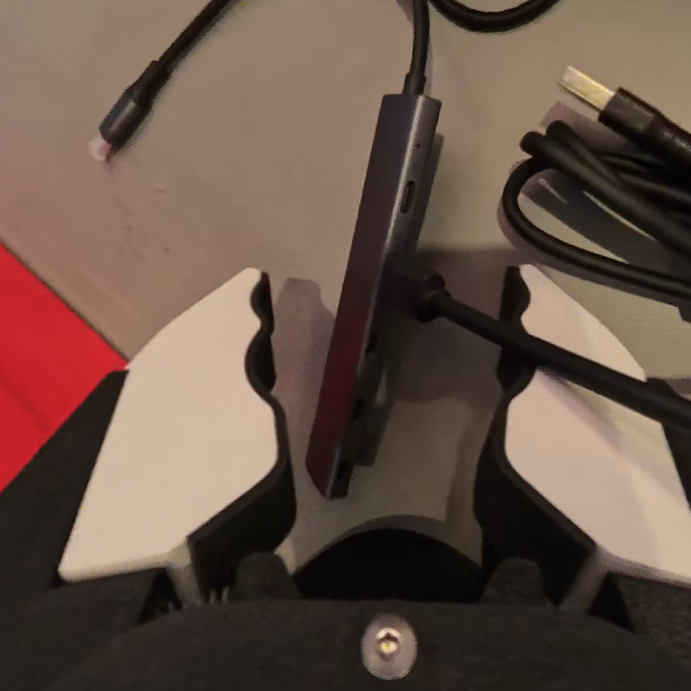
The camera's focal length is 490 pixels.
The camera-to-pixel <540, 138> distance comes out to 116 mm.
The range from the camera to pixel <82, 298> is 223 mm.
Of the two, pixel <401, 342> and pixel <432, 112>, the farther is pixel <401, 342>.
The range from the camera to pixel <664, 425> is 76 mm.
